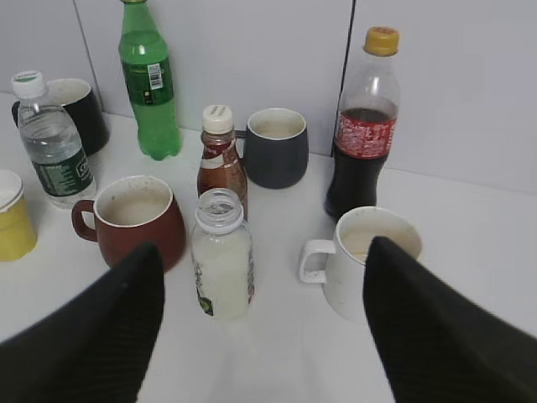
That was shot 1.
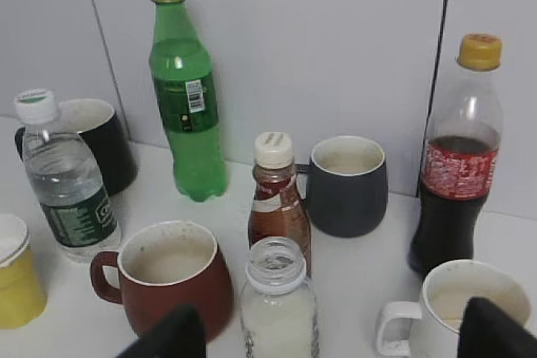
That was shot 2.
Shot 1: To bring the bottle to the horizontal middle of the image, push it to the right.
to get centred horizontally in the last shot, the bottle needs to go right.
